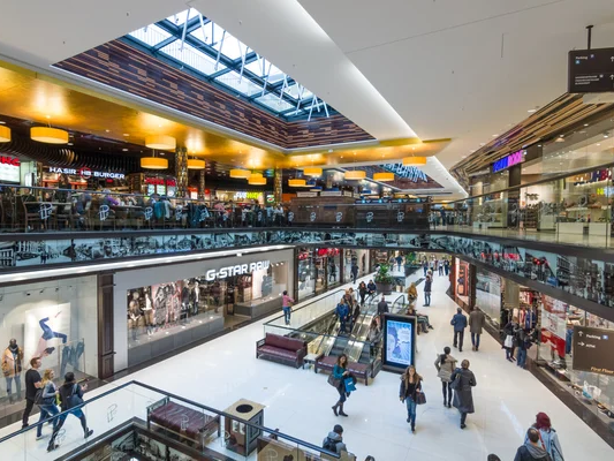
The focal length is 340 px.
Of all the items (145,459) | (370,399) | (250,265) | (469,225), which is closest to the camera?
(145,459)

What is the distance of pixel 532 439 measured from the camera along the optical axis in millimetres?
4975

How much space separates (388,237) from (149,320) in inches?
423

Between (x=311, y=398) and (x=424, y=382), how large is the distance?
311 centimetres

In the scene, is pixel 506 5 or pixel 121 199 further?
pixel 121 199

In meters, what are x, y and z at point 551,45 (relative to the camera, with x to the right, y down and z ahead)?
(3.96, -3.01, 5.70)

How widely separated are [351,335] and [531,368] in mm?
5580

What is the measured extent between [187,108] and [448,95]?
7.31 meters

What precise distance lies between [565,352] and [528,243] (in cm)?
443

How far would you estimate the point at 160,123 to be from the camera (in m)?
10.2

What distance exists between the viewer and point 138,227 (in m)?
9.43

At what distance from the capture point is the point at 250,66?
12.1 metres

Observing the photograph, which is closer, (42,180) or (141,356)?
(141,356)

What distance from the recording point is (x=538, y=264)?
7330mm

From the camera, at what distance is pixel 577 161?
37.6ft

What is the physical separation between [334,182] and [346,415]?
23000mm

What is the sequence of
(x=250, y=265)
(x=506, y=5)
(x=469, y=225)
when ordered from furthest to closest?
(x=250, y=265) → (x=469, y=225) → (x=506, y=5)

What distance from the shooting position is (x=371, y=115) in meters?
10.7

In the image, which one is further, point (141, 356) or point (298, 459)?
point (141, 356)

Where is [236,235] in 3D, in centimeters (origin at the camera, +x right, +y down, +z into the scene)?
(-283, 21, 1347)

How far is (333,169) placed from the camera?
2268cm

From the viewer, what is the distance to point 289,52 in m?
6.42

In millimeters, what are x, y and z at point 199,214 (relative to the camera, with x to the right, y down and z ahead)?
(-3688, -534, 11466)
